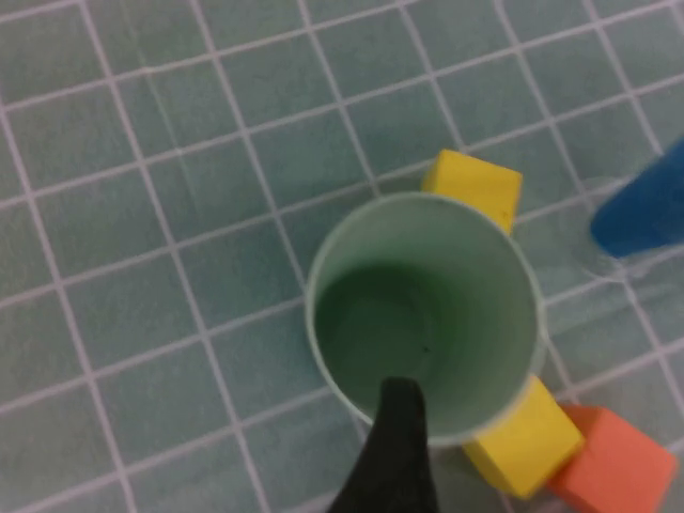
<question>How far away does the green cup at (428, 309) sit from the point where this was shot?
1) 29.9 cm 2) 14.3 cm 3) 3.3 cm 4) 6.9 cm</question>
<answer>1</answer>
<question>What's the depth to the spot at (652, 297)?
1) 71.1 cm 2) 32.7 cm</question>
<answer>2</answer>
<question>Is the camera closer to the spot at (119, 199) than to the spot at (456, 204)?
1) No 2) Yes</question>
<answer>1</answer>
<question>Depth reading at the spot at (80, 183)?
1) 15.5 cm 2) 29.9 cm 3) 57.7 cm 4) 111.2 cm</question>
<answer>2</answer>
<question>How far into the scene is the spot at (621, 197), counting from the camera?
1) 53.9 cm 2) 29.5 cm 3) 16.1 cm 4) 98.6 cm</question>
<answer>2</answer>
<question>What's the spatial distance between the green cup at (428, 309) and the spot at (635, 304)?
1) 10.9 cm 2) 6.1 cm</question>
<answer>1</answer>
